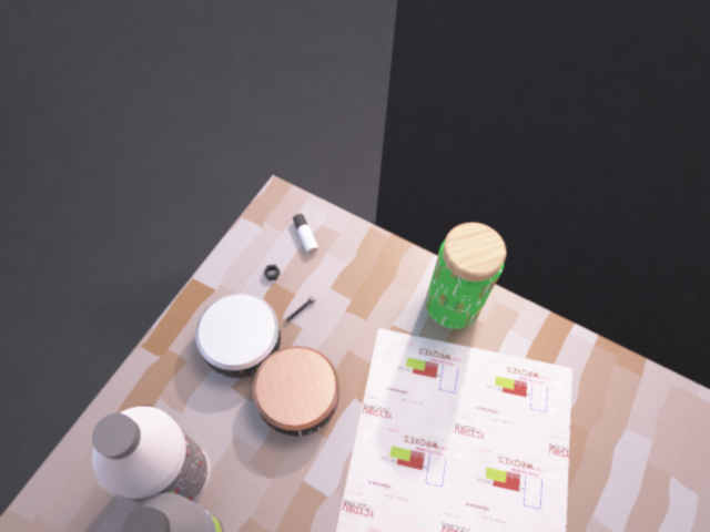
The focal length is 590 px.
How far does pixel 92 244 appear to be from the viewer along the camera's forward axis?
1.396m

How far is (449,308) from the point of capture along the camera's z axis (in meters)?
0.604

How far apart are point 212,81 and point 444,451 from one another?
1.362 m

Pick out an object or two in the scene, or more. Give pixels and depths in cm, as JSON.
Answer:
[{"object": "jar", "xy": [465, 275], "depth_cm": 54.2}, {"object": "battery", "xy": [305, 234], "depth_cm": 68.6}, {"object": "can", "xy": [237, 335], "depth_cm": 60.3}]

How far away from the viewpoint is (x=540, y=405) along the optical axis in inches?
24.08

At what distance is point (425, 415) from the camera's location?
0.604m

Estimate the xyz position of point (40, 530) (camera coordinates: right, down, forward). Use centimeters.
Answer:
(-28.9, 24.3, 54.5)

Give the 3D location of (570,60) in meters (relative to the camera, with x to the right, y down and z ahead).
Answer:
(0.295, -0.282, 0.811)

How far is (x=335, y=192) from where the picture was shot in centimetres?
148.3

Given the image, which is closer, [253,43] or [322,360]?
[322,360]

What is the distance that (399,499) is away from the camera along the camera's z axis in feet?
1.854

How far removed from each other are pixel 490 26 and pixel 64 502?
778mm

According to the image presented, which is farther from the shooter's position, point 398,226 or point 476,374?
point 398,226

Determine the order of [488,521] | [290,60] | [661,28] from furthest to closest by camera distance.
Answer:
[290,60]
[661,28]
[488,521]

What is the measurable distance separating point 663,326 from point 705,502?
66.3 centimetres

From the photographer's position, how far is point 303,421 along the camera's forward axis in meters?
0.563

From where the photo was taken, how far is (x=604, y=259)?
1.101 metres

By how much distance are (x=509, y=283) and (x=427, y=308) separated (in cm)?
72.9
